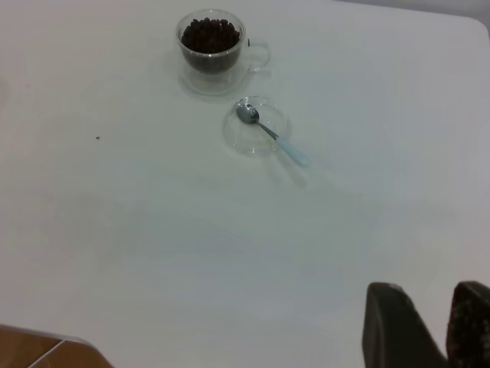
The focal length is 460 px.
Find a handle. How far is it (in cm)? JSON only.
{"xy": [302, 160], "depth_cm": 56.5}
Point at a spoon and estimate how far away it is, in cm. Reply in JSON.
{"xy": [247, 113], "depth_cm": 59.9}
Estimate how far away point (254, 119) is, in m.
0.595
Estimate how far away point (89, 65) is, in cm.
64.0
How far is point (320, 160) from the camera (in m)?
0.566
